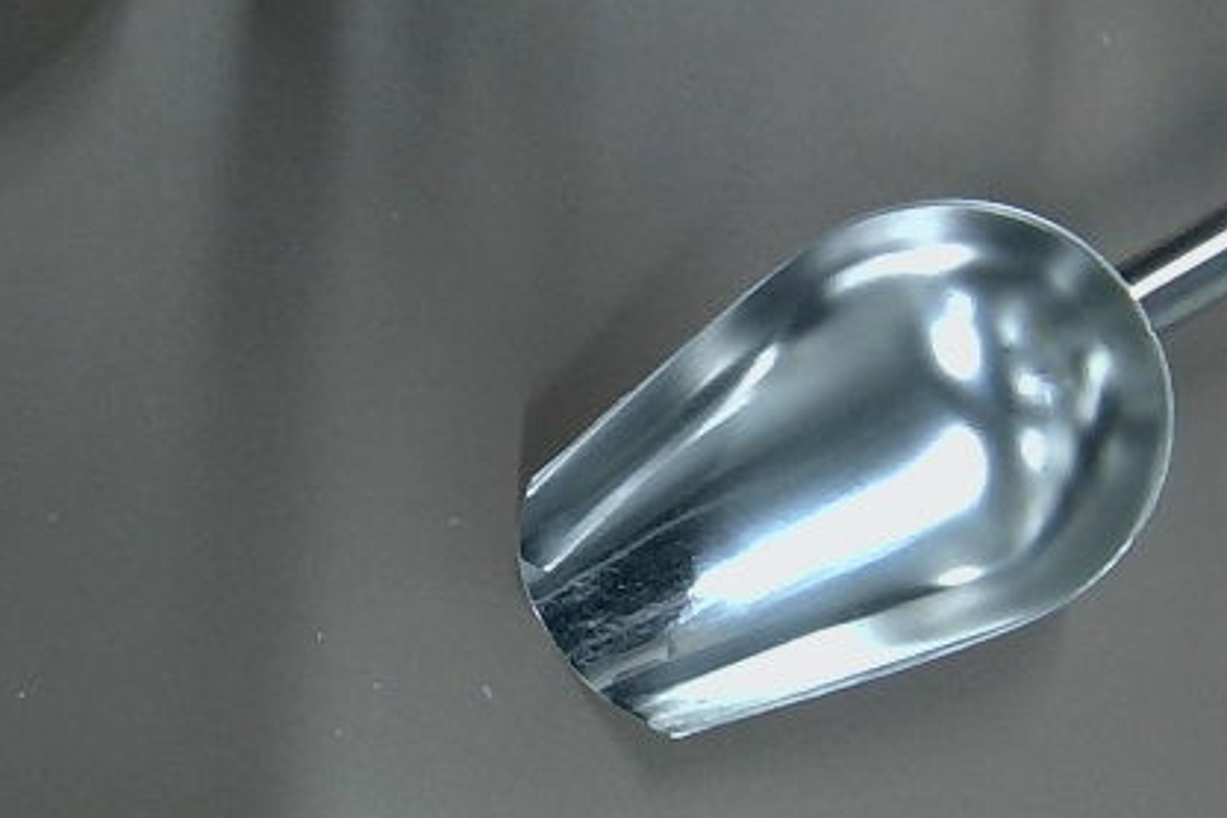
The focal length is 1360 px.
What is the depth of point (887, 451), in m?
0.316
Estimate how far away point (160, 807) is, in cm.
33.4
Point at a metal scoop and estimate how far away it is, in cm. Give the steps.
Location: (904, 448)
Edges: (903, 209), (1046, 611)
Apparent size = sqrt((1046 - 903)**2 + (611 - 209)**2) = 427 px
Physical size ~ 9.4 cm
Distance from the camera = focal length * physical size / apparent size = 1360 * 9.4 / 427 = 29.9 cm
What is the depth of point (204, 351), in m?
0.336
